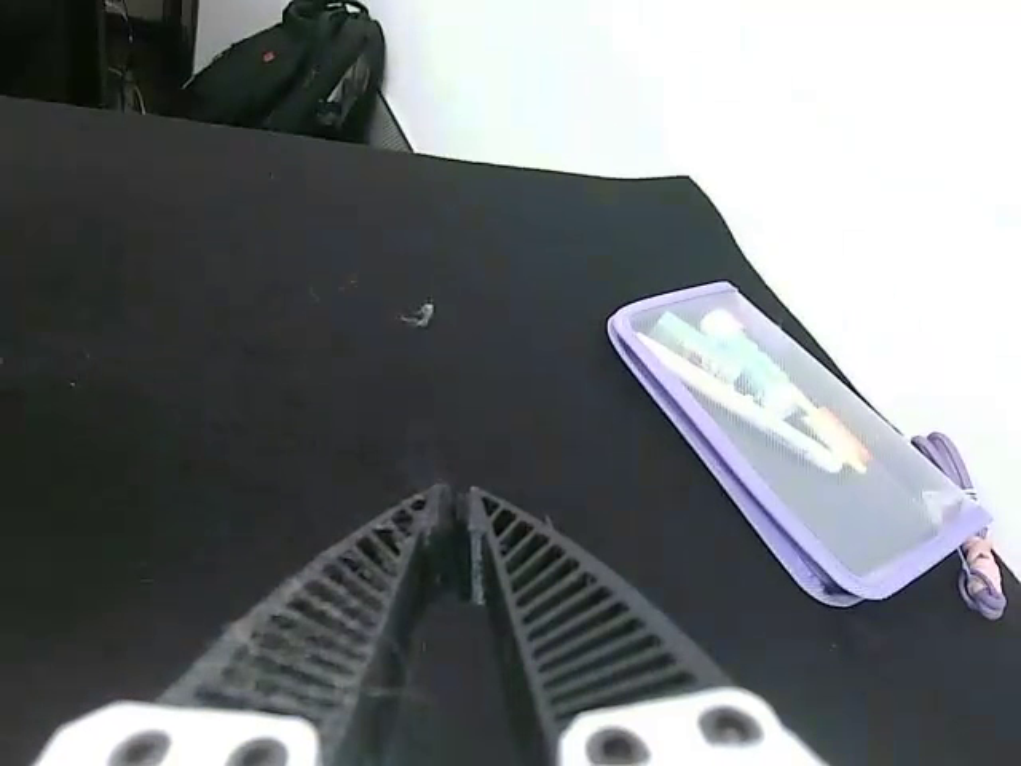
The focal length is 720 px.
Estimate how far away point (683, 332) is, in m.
0.443
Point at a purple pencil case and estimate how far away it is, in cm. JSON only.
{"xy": [782, 433], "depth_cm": 40.5}
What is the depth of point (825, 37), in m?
0.541
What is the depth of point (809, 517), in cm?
36.6
